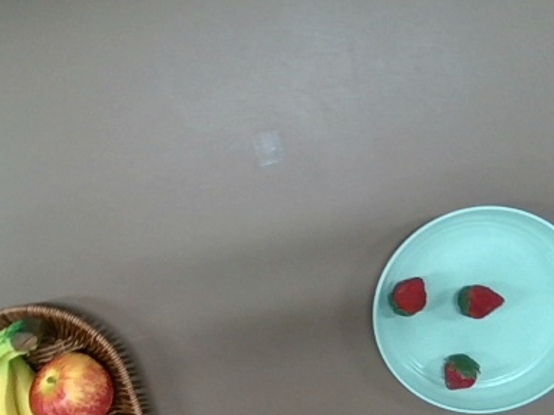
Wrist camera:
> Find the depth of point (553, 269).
I'd estimate 20.3 in.
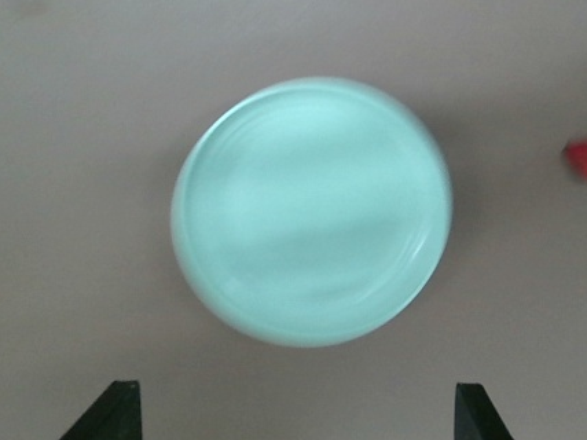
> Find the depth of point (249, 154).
I'd estimate 15.4 in.
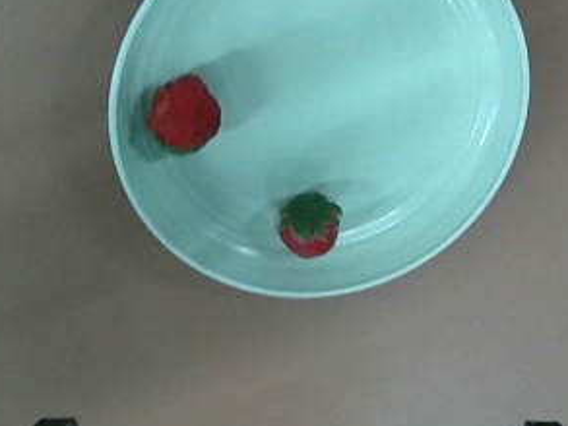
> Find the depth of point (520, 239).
I'd estimate 16.9 in.
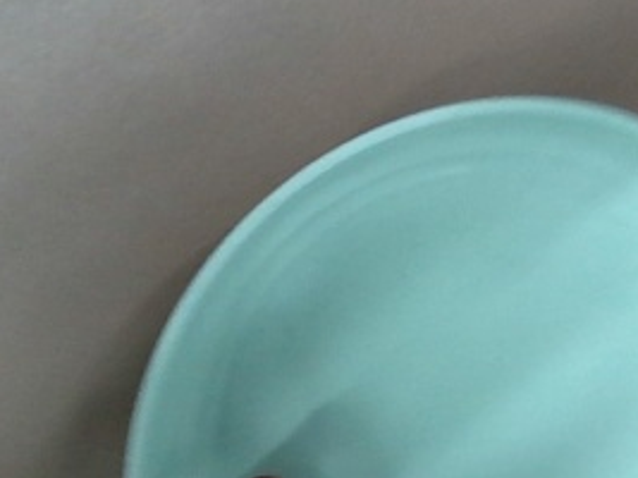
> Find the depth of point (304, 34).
I'd estimate 9.4 in.
